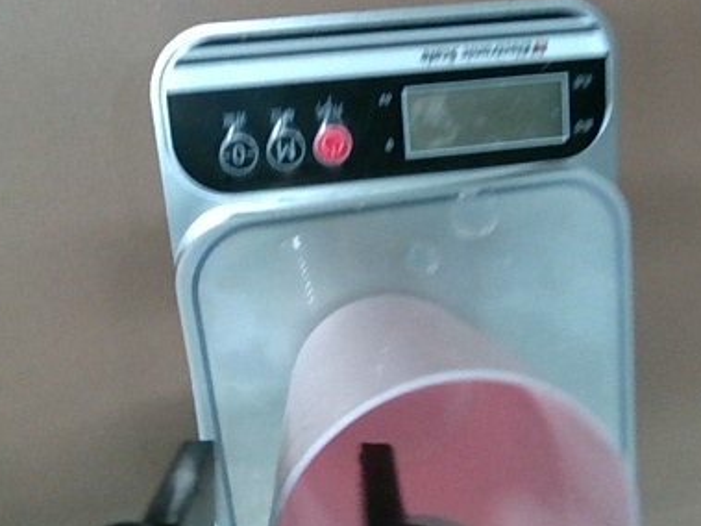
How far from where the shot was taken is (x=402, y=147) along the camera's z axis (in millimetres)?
213

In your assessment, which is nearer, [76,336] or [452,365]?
[452,365]

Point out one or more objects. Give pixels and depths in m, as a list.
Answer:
- silver scale [235, 300]: 0.221 m
- pink cup [446, 475]: 0.212 m

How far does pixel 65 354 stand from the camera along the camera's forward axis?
0.834ft

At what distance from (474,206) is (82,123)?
0.429ft

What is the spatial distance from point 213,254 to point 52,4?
96 millimetres

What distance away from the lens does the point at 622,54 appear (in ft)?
0.846

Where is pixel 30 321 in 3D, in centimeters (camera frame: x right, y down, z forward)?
(-11.2, 2.0, 24.9)

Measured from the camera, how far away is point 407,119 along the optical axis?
21.1 cm

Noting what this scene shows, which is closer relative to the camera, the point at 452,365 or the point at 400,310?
the point at 452,365

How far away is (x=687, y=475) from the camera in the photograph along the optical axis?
1.040 ft

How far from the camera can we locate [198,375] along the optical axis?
0.743ft

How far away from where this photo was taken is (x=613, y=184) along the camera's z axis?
24.6 cm

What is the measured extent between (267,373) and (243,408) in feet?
0.054

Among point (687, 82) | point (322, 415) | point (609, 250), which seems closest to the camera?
point (322, 415)

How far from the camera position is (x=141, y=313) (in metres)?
0.255

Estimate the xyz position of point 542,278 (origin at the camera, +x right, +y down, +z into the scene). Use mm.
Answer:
(62, 5, 235)

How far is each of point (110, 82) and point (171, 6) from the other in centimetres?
3.2
